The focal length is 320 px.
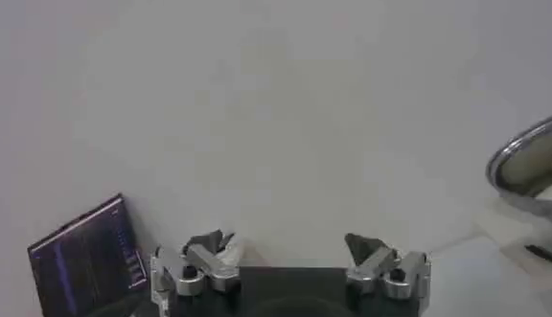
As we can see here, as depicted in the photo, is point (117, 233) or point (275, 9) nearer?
point (275, 9)

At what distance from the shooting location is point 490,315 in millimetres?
481

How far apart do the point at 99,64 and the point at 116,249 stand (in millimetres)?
461

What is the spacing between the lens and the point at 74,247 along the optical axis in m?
0.824

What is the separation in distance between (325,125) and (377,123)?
0.108m

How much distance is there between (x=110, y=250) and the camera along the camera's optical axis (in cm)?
79.5

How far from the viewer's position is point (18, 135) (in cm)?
83.3

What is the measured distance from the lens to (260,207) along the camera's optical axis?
755 mm

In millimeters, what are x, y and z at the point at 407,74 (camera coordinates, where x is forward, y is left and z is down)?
(641, -265, -170)

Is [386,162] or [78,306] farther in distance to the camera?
[78,306]

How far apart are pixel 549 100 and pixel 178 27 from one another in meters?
0.762

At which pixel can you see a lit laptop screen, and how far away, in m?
[84, 264], 0.811 m

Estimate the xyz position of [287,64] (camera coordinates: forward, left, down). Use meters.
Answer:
(0.684, -0.025, -0.202)

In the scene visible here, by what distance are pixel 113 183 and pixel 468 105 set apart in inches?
33.10

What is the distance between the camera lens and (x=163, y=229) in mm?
811

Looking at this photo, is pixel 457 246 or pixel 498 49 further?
pixel 457 246

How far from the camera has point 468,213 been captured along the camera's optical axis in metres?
0.668

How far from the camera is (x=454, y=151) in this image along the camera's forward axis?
25.72 inches
